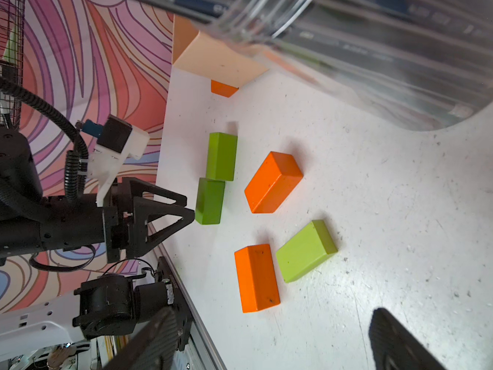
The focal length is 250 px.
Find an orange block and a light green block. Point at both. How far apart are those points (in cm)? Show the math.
Orange block: at (278, 175), depth ~ 23.2 cm
Light green block: at (310, 246), depth ~ 21.4 cm
Offset in the image plane ~ 6.4 cm
Depth offset = 23.2 - 21.4 = 1.8 cm
Straight-line distance = sqrt(offset in the image plane**2 + depth offset**2) = sqrt(6.4**2 + 1.8**2) = 6.6 cm
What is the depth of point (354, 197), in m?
0.202
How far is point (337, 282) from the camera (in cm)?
20.9
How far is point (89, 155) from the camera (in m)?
0.268
